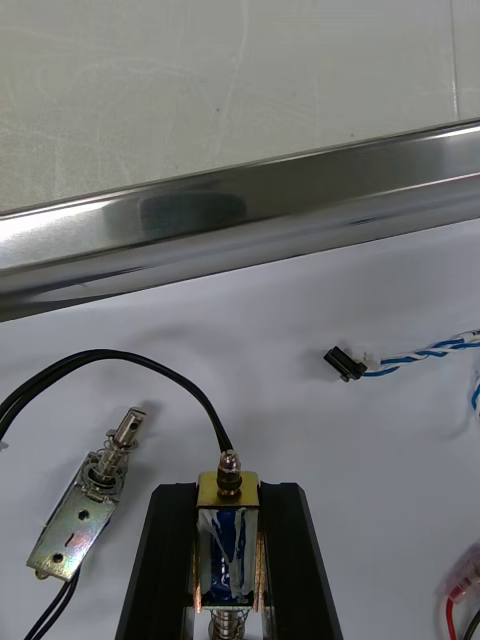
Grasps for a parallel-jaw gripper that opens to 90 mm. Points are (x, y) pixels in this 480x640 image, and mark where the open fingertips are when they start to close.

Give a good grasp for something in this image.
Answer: [[41, 456], [150, 512]]

